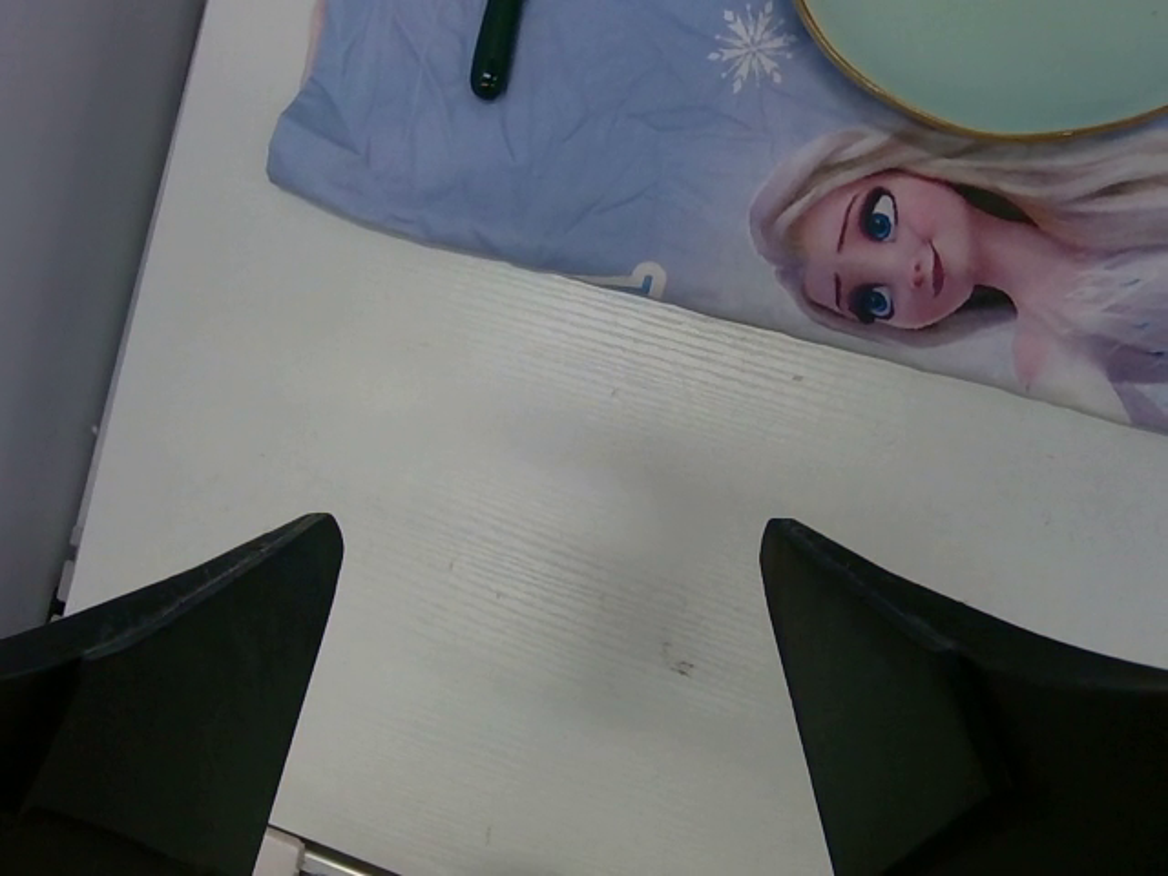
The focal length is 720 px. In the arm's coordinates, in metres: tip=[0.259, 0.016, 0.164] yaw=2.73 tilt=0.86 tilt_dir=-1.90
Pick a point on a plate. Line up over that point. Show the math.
Plate: pixel (982, 68)
Going straight down, the gripper lands at: (600, 480)
Gap right in the image ≈ 0.146 m
Gap up in the image ≈ 0.159 m
Image right, in the arm's axes = (cos(yaw), sin(yaw)) = (cos(2.73), sin(2.73)) = (-0.916, 0.400)
Image up, in the arm's axes = (-sin(yaw), cos(yaw)) = (-0.400, -0.916)
Move = gap right * image right + gap up * image up = 0.146 * (-0.916, 0.400) + 0.159 * (-0.400, -0.916) = (-0.197, -0.087) m
Target = tip + move = (0.259, 0.016) + (-0.197, -0.087) = (0.062, -0.071) m
Distance to move = sqrt((-0.197)^2 + (-0.087)^2) = 0.215 m
Lined up before the move (within 0.02 m)? 0.215 >= 0.02, so no
